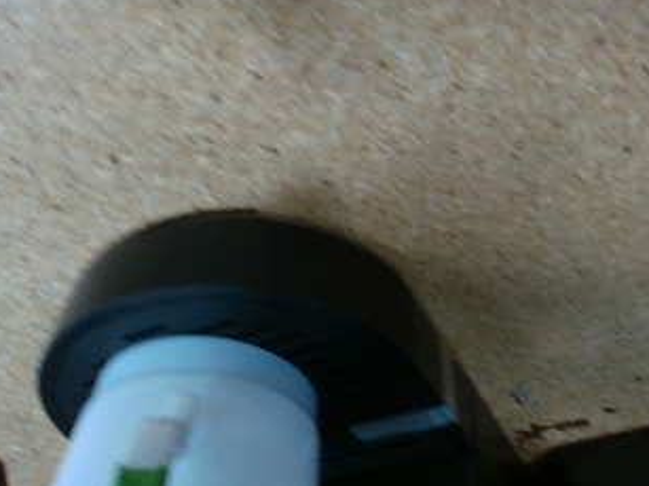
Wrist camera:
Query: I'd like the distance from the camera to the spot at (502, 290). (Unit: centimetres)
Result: Its depth is about 20.1 cm.
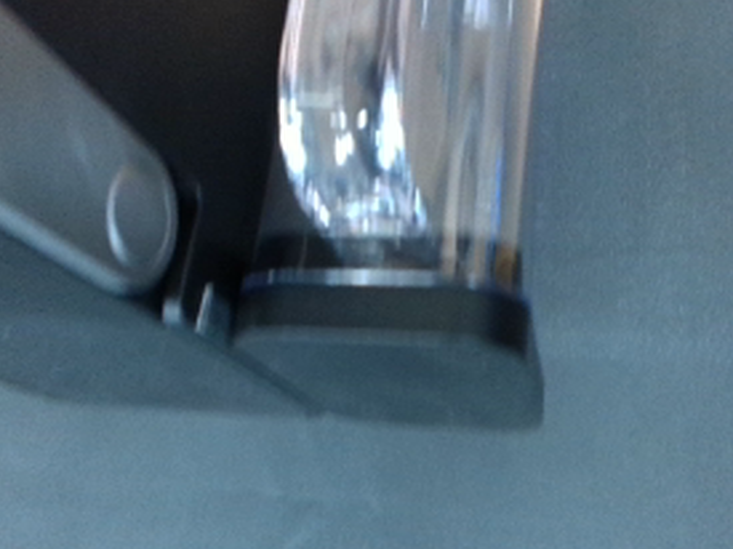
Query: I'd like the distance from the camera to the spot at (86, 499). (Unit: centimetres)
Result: Its depth is about 43.3 cm.
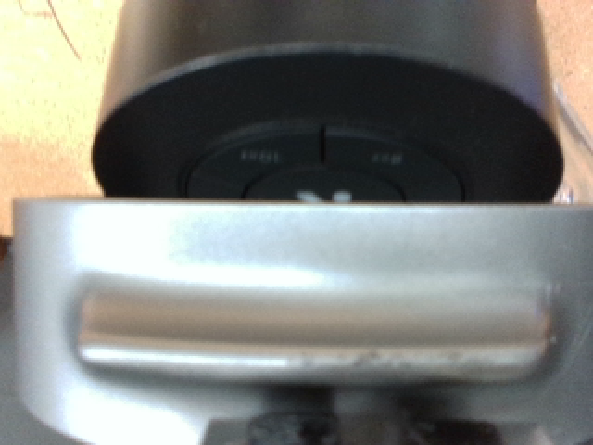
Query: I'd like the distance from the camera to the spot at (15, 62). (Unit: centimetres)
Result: Its depth is about 48.0 cm.
